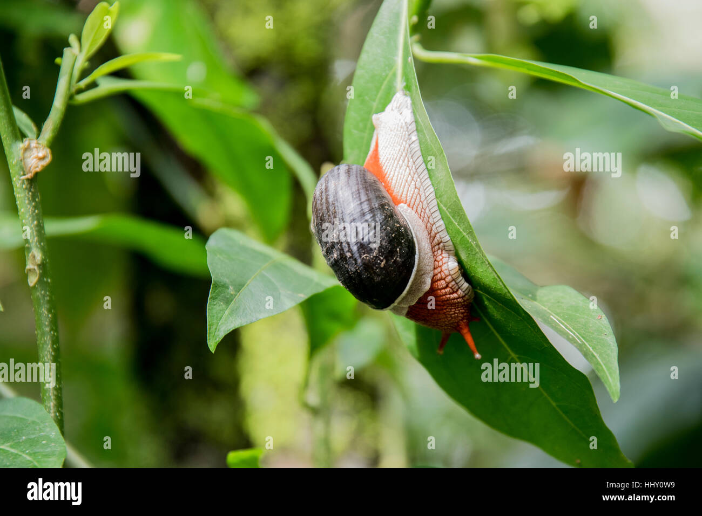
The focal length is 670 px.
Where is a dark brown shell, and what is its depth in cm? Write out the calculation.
Position in the image: (369, 250)
Opposite edges: (334, 167), (392, 303)
Apparent span = √((392 − 334)² + (303 − 167)²) = 148 px
Actual span ≈ 4.0 cm
Depth = focal length × actual span / apparent span = 670 × 4.0 / 148 = 18.1 cm
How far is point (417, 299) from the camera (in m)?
0.192
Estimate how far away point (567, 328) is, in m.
0.158
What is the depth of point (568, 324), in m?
0.159
